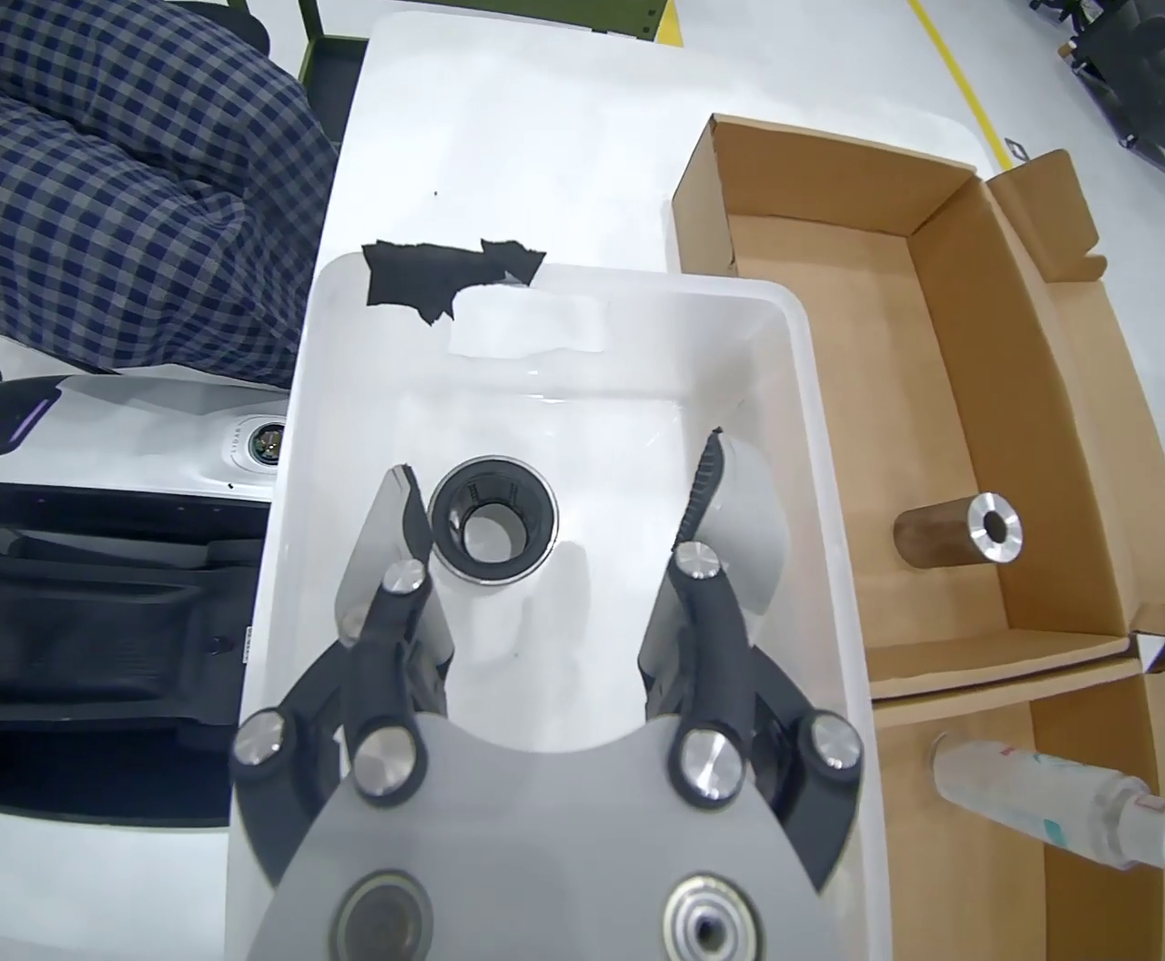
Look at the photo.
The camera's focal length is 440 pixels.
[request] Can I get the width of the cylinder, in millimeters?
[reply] 38 mm
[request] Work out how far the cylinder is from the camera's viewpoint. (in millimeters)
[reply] 223 mm
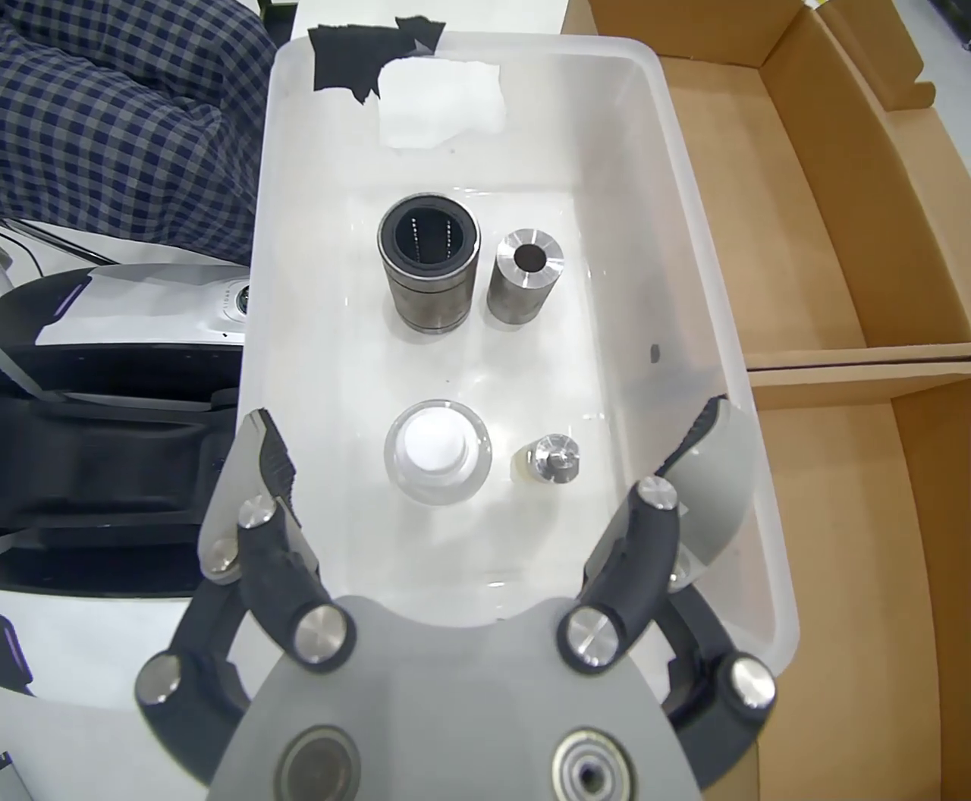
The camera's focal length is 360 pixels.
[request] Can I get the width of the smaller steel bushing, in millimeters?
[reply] 35 mm
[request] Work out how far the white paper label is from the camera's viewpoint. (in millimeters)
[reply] 203 mm
